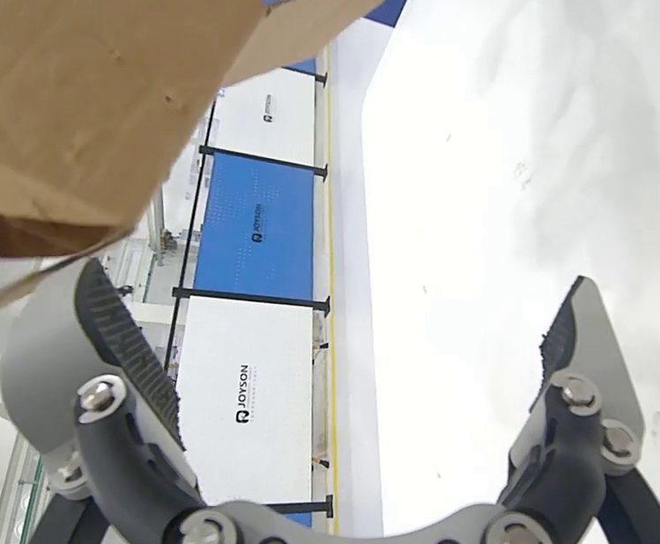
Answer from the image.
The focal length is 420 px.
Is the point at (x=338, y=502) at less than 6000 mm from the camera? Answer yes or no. Yes.
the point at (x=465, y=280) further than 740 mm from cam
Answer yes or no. No.
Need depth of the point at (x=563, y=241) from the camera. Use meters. 0.263 m.
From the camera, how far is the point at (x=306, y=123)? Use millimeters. 4239 mm.
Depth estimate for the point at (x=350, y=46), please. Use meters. 3.802 m.
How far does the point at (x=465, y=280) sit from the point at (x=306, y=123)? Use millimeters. 4165 mm.
